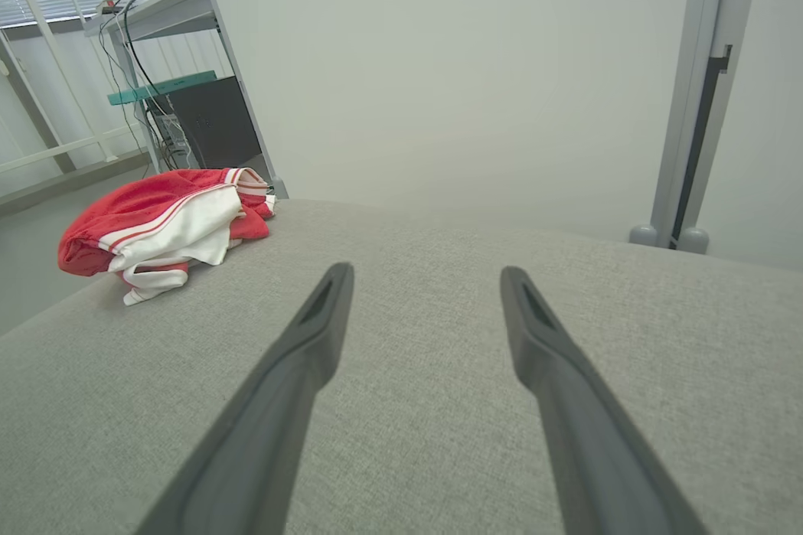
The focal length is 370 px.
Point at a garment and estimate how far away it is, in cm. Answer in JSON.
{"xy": [161, 222], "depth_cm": 38.6}
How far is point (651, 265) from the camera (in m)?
0.320
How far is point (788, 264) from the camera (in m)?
0.526
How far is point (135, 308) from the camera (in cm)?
36.2
